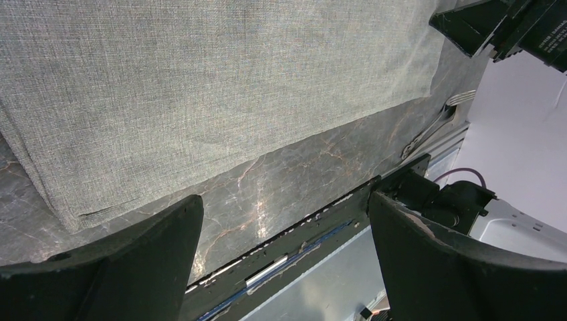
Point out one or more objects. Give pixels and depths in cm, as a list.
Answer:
- napkin (220,87): 22.6 cm
- silver fork (438,120): 56.4 cm

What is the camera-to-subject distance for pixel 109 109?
0.597 feet

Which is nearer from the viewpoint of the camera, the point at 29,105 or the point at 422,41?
the point at 29,105

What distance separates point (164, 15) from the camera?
0.18 metres

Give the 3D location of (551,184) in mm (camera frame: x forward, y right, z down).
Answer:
(631, 581, 51)

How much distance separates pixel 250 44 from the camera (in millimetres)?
225

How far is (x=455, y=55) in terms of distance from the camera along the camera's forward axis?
0.48 m

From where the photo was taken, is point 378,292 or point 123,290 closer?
point 123,290

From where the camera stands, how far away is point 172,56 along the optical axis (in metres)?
0.19

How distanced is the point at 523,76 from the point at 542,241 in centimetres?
38.1

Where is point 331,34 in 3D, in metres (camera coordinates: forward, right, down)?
(0.276, 0.041, -0.122)

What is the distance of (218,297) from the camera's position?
347 mm

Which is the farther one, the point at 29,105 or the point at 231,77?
the point at 231,77

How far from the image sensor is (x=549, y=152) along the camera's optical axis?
61.4 centimetres

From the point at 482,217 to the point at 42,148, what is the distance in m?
0.53

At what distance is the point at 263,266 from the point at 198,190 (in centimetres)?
17.5

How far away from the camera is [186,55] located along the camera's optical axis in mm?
198

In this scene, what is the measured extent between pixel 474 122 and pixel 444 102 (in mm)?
224
